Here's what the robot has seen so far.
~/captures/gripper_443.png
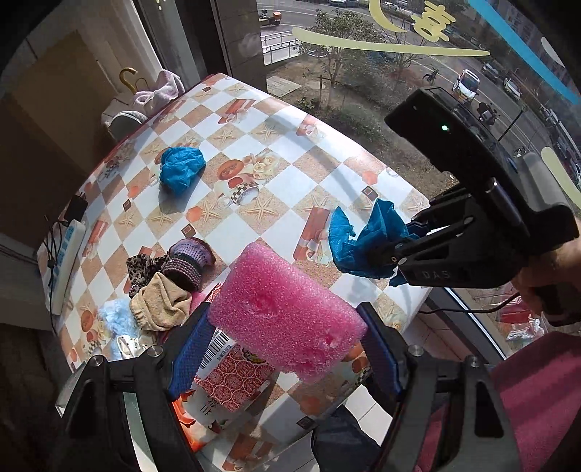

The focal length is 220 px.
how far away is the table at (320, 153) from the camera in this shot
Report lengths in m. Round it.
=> 0.38 m
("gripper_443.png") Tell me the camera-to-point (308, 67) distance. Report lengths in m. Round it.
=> 1.48 m
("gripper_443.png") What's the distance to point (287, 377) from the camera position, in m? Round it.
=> 0.27 m
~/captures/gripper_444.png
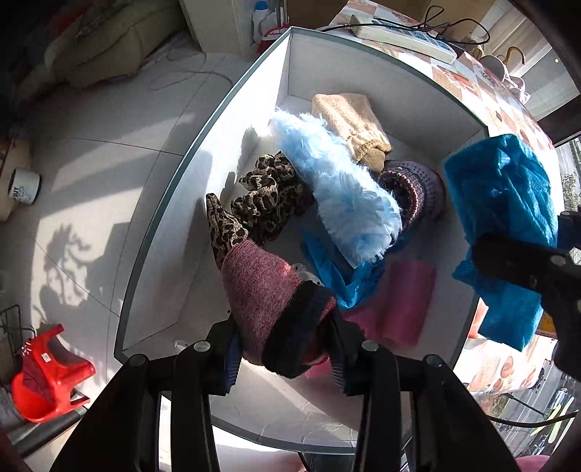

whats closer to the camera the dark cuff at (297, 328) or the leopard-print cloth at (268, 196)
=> The dark cuff
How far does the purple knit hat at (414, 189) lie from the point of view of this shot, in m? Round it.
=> 0.14 m
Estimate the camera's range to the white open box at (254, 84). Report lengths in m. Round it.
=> 0.13 m
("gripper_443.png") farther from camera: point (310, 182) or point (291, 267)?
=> Point (310, 182)
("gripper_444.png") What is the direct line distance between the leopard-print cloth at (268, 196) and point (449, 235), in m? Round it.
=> 0.16 m
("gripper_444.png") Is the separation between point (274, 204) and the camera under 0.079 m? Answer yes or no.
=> No
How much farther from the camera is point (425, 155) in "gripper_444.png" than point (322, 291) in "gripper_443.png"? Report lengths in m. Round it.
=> 0.11 m
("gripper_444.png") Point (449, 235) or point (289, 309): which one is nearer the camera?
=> Point (289, 309)
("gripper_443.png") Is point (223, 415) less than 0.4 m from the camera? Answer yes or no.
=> Yes
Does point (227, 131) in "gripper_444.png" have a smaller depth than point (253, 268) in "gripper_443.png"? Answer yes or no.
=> No
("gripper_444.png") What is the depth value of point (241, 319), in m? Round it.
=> 0.09 m
